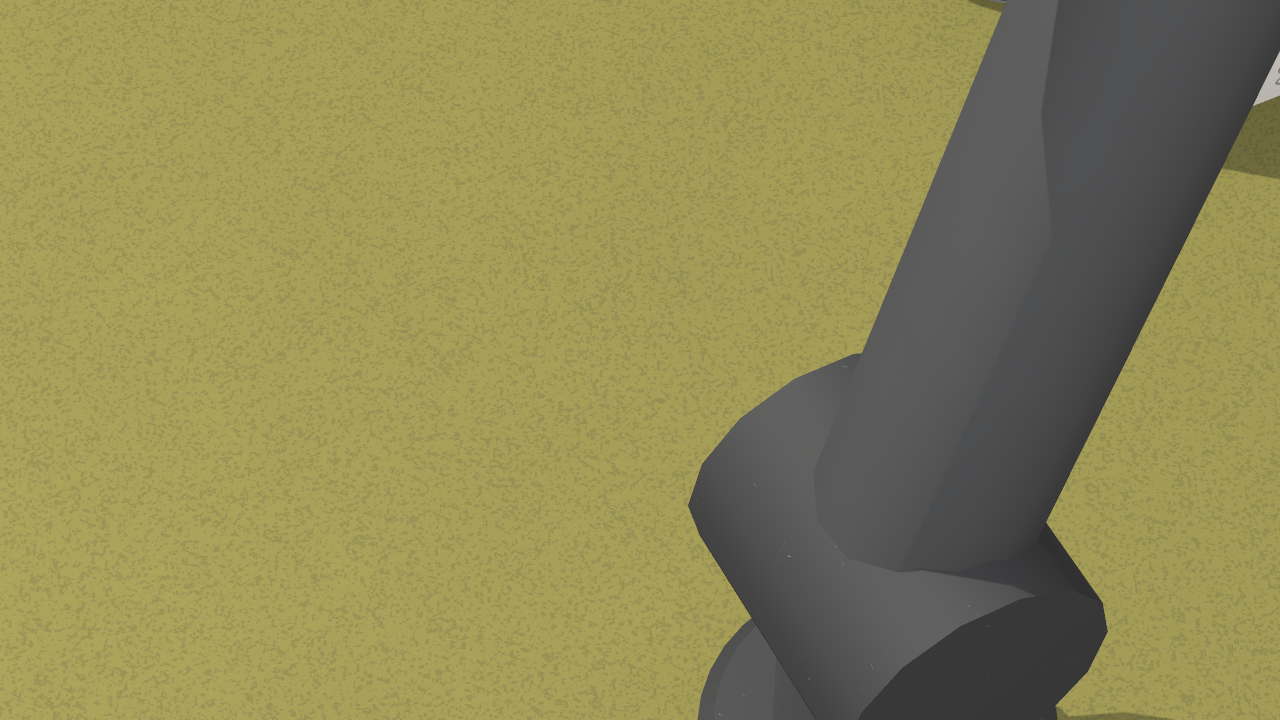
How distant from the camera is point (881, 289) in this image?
0.908 m

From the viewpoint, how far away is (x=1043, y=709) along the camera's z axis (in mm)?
739

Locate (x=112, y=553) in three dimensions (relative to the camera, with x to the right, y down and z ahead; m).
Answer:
(-0.136, 0.050, 0.859)

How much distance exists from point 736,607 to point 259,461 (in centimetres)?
13.2

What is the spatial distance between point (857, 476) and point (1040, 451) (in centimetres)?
4.1

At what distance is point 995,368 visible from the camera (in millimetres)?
652

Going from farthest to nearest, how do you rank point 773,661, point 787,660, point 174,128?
point 174,128 > point 773,661 > point 787,660

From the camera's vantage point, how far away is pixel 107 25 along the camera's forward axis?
3.167ft

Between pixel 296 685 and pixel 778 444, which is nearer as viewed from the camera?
pixel 778 444

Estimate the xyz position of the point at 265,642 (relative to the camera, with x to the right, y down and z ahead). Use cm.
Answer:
(-9.4, 7.1, 84.3)

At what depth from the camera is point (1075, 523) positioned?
86.3cm

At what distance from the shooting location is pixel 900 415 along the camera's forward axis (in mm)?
673

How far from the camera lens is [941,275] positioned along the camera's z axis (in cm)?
64.9

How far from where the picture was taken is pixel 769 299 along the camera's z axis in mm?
906

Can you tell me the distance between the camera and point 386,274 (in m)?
0.912

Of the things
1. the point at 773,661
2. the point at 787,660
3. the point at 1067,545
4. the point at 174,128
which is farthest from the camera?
the point at 174,128

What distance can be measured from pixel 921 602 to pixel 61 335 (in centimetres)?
30.3

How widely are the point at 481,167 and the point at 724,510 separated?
0.758 ft

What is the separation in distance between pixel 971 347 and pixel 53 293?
341mm

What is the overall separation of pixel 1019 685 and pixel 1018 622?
2.9 centimetres

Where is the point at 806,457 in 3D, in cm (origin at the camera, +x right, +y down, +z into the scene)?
(3.6, 2.1, 71.6)

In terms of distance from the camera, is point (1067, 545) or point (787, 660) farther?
point (1067, 545)

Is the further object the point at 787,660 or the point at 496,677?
the point at 496,677
